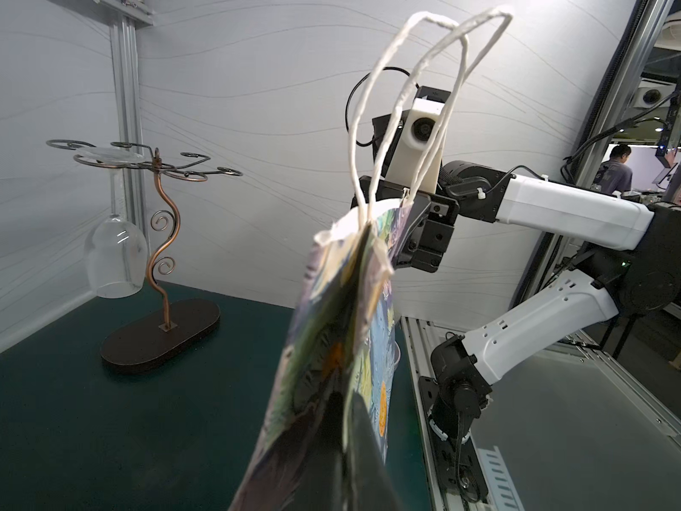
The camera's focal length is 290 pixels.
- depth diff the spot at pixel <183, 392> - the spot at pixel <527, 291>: -0.23 m
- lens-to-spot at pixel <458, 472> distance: 0.43 m
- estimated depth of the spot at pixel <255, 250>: 0.75 m
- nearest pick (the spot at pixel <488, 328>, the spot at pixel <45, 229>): The spot at pixel <488, 328>
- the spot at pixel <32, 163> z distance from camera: 0.50 m
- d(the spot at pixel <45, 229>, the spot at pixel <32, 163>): 0.11 m
